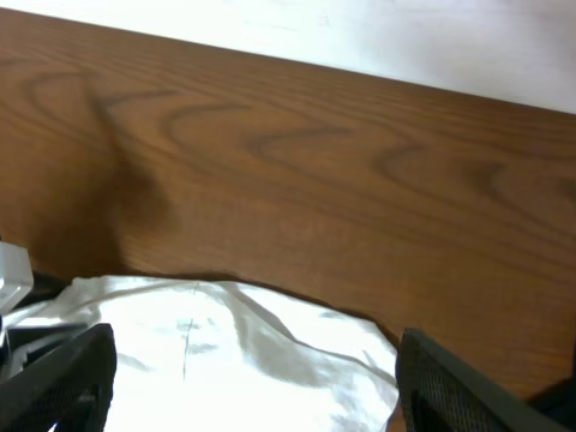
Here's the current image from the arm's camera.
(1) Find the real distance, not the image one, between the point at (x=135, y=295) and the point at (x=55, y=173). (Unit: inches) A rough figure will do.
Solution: 8 in
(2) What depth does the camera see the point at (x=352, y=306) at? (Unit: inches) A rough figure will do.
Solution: 15 in
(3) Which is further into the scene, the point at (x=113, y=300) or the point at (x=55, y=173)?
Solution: the point at (x=55, y=173)
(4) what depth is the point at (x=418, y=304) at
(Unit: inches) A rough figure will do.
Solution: 15 in
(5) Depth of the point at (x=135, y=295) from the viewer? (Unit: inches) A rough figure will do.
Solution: 14 in
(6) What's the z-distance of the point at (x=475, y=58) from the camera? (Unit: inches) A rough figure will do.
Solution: 14 in
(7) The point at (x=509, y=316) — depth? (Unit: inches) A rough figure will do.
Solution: 14 in
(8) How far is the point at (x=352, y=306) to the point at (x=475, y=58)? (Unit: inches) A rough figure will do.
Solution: 10 in
